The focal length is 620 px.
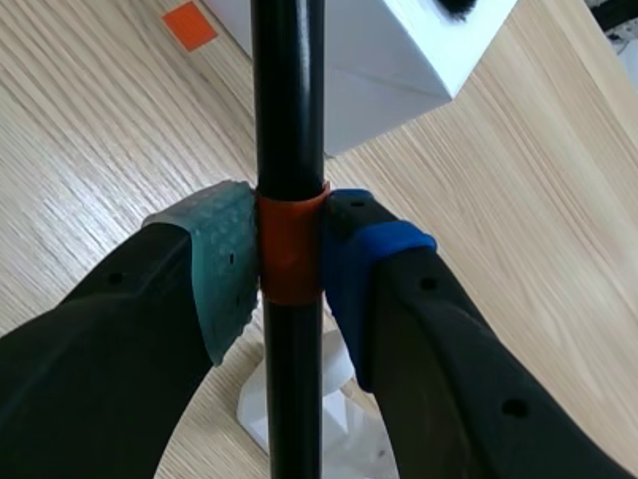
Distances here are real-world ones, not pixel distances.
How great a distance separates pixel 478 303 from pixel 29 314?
23.6 cm

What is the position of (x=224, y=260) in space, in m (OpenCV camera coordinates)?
(-0.016, 0.003, 0.106)

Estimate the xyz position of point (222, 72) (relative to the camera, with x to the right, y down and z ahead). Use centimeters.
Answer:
(-4.3, -7.5, 27.6)

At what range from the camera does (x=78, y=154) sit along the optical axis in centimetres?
22.9

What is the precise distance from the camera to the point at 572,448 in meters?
0.062

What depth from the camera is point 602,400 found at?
41.3 centimetres

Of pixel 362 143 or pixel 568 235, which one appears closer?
pixel 362 143

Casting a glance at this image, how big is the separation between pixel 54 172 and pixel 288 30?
153 mm

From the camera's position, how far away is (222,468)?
0.783ft

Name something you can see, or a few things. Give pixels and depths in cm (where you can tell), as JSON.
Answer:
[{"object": "crumpled white tissue", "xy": [330, 410]}, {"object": "rod", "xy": [288, 21], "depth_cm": 9.7}]

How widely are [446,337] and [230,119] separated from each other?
0.215m

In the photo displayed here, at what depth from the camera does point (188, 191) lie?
25.4cm

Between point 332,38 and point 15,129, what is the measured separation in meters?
0.124

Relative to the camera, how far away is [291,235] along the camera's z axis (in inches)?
4.47

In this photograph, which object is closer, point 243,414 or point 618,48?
point 243,414

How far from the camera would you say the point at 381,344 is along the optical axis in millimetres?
95

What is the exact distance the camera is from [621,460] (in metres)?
0.410

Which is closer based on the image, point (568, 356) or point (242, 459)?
point (242, 459)
